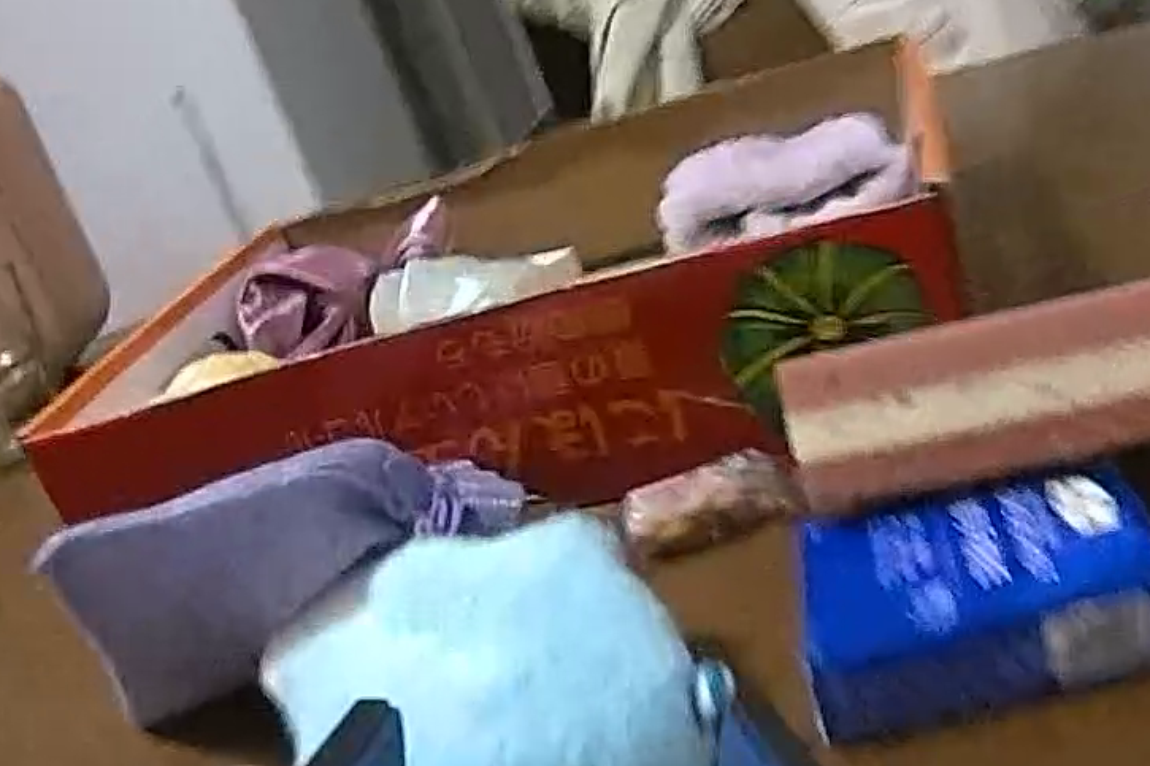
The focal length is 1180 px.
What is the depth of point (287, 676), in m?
0.257
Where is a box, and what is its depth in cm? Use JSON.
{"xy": [527, 402], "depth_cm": 33.6}
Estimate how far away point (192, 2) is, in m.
2.727
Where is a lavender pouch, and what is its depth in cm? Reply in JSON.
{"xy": [226, 576], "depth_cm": 27.9}
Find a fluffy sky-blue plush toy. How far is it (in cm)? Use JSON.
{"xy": [495, 719], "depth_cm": 21.7}
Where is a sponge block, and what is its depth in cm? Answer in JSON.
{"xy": [1011, 386], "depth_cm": 22.9}
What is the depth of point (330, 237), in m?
0.574
